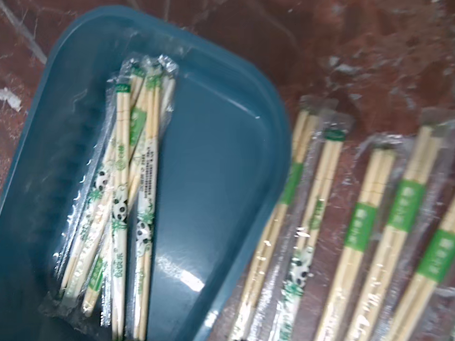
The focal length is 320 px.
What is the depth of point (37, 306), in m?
0.271
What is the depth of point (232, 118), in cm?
22.2
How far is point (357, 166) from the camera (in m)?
0.199
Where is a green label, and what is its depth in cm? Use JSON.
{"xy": [435, 265], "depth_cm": 18.2}
